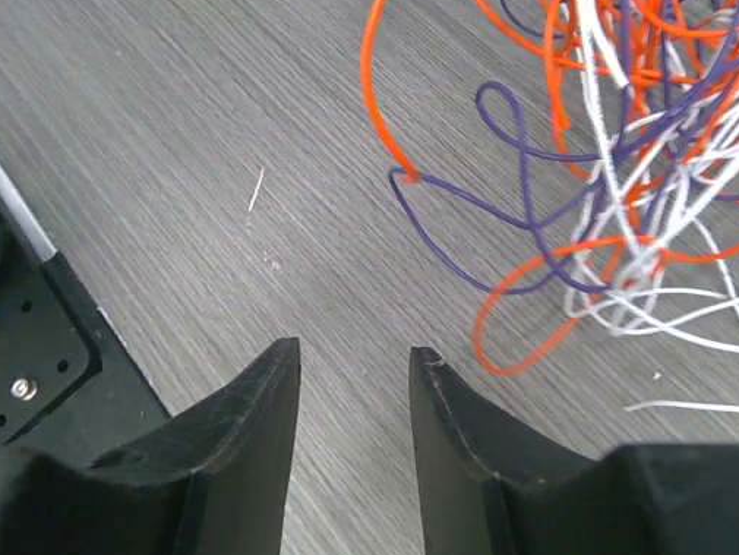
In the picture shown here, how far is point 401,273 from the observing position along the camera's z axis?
26.1 centimetres

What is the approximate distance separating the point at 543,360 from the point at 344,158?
133 mm

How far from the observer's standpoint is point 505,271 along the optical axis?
0.826ft

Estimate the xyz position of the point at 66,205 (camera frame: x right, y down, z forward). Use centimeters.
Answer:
(-16.4, -3.9, 30.7)

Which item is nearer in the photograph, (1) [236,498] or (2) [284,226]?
(1) [236,498]

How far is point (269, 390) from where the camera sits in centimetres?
10.8

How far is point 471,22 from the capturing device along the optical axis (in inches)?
11.35

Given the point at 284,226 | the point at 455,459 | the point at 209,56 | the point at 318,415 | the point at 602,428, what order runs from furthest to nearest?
the point at 209,56 > the point at 284,226 > the point at 318,415 > the point at 602,428 > the point at 455,459

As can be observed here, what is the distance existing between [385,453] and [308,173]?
0.451 feet

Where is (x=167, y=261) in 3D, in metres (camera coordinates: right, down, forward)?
(-0.101, -0.008, 0.285)

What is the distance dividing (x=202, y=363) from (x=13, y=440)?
0.102 metres

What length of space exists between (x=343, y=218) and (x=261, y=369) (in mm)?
160

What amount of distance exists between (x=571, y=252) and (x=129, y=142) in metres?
0.234

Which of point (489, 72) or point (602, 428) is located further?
point (489, 72)

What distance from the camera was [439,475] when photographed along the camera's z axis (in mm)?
94

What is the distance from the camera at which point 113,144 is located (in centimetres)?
31.1

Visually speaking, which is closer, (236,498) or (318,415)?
(236,498)

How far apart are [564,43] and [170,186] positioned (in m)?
0.204

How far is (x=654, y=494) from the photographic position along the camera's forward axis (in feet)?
0.110

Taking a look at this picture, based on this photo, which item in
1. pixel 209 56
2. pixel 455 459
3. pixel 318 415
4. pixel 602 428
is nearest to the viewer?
pixel 455 459

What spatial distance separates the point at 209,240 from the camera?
11.19 inches

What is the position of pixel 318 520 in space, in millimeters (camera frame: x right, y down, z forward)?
(-22, 103, 239)

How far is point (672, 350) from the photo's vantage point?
0.230 metres
